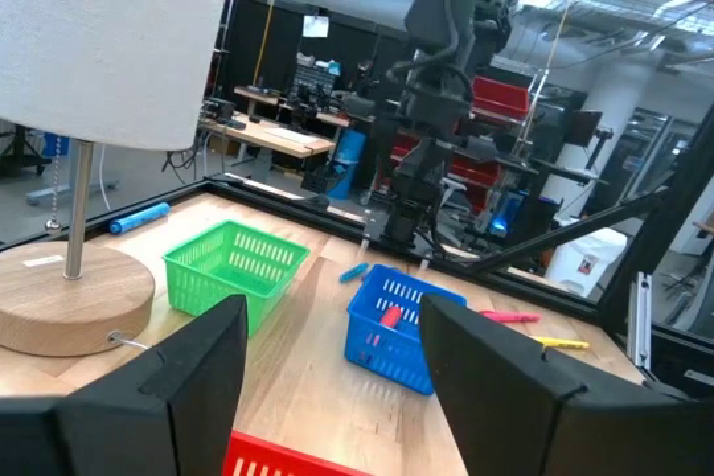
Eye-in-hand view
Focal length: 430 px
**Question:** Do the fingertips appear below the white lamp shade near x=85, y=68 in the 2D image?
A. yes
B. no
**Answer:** A

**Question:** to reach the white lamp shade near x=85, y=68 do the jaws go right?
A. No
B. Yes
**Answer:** A

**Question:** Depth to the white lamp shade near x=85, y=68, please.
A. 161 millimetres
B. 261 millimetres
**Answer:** B

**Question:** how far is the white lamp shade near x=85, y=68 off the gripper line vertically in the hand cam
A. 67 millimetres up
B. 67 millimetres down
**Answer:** A

